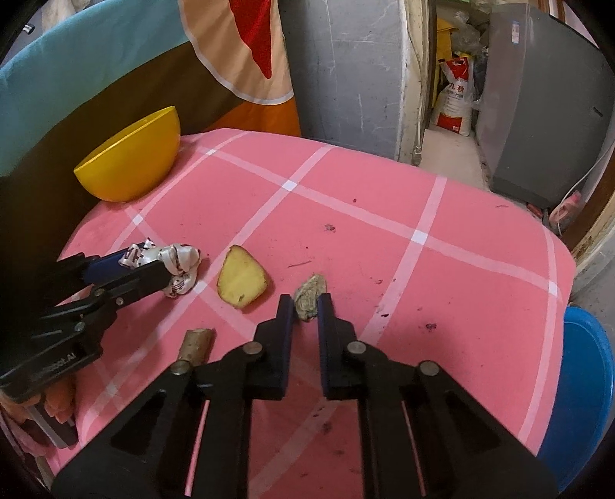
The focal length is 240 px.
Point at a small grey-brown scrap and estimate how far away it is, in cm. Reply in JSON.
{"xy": [311, 292], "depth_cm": 12.5}
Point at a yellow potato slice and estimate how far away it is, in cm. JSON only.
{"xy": [242, 282], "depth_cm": 12.6}
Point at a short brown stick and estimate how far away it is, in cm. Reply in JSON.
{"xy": [195, 343], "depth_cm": 10.7}
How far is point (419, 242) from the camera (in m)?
0.134
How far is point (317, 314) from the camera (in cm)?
11.7
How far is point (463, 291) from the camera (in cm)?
10.7
